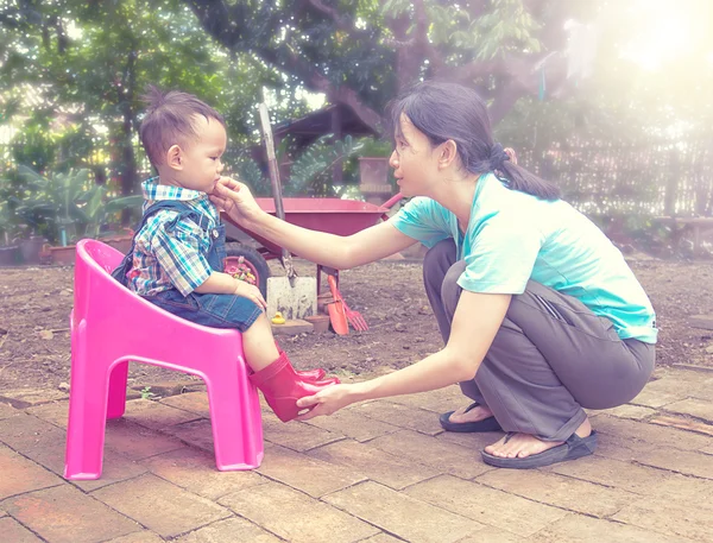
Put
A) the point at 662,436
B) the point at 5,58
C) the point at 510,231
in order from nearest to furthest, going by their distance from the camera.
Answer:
1. the point at 510,231
2. the point at 662,436
3. the point at 5,58

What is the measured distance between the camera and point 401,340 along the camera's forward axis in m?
4.02

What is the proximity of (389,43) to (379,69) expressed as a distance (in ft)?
2.42

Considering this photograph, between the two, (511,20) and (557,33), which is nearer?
(511,20)

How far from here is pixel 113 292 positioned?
6.14ft

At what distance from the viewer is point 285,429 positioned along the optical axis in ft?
7.77

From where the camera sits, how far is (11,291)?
578cm

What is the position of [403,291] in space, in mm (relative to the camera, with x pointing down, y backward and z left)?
(162, -5820, -377)

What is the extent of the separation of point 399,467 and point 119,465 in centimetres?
77

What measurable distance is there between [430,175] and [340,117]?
9.85 meters

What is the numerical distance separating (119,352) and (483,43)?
6.22m

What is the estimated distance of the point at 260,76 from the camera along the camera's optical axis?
465 inches

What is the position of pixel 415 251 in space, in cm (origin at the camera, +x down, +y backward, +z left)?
(-25, -904, -73)

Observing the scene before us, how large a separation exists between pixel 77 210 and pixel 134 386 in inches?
268

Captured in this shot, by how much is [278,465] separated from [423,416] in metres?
0.70

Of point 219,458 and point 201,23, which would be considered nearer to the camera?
point 219,458

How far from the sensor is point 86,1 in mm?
10531

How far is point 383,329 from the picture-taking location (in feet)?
14.3

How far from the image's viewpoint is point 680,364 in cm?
330

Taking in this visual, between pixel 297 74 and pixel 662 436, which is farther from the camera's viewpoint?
pixel 297 74

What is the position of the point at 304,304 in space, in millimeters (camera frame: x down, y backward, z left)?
(203, -4418, 315)

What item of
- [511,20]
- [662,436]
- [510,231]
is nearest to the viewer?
[510,231]

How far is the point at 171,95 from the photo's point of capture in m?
2.03
